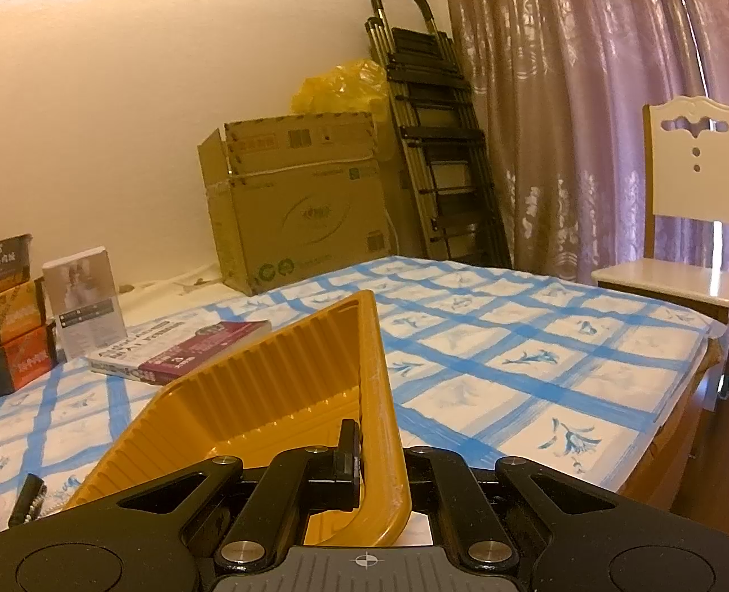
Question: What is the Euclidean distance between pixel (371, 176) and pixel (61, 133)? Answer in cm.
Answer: The Euclidean distance from pixel (371, 176) to pixel (61, 133) measures 99 cm.

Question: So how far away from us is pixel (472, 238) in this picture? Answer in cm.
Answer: From where the picture was taken, pixel (472, 238) is about 173 cm away.

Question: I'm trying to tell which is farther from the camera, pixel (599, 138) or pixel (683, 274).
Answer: Checking pixel (599, 138) against pixel (683, 274), the farther from the camera turns out to be pixel (599, 138).

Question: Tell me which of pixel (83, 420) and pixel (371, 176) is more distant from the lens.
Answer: Between pixel (83, 420) and pixel (371, 176), the greater distance from the camera belongs to pixel (371, 176).

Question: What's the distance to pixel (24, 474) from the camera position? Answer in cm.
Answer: The estimated depth of pixel (24, 474) from the camera is 29 cm.

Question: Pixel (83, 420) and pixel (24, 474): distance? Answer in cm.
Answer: The distance of pixel (83, 420) from pixel (24, 474) is about 11 cm.

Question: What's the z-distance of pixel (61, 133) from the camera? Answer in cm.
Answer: The range from the camera to pixel (61, 133) is 100 cm.

